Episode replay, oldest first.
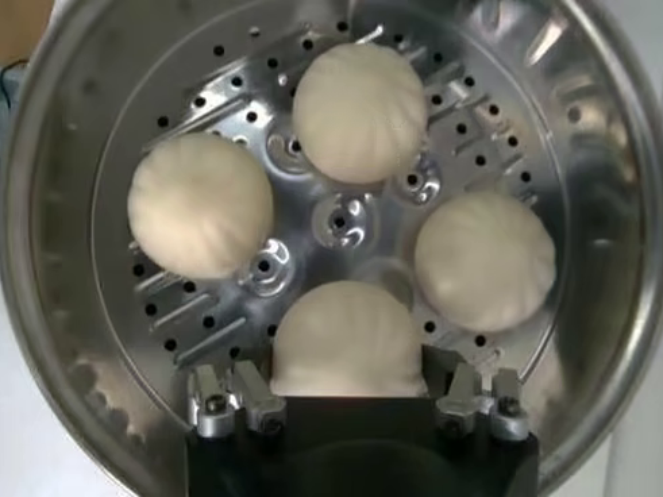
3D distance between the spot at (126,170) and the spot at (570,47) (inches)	9.7
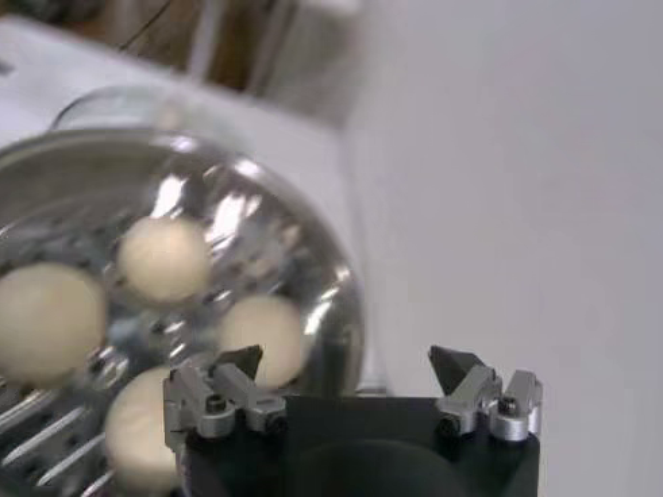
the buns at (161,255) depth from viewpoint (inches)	13.6
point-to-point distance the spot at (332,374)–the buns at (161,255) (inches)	6.4
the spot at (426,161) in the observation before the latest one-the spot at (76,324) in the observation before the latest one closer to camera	spot at (76,324) in the observation before the latest one
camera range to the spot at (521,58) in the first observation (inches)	9.8
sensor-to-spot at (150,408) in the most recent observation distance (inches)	10.7
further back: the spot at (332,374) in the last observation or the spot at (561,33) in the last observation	spot at (561,33) in the last observation
